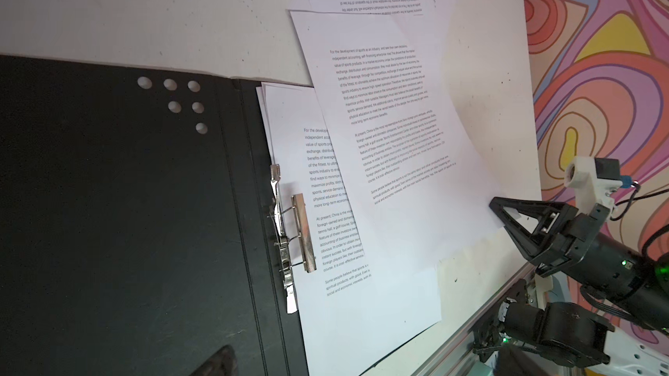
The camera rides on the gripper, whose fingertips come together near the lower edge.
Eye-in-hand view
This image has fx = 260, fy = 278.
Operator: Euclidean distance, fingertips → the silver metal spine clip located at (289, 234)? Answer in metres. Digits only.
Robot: 0.179
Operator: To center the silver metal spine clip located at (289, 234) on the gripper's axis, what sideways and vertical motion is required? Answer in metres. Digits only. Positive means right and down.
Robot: [-0.070, 0.043]
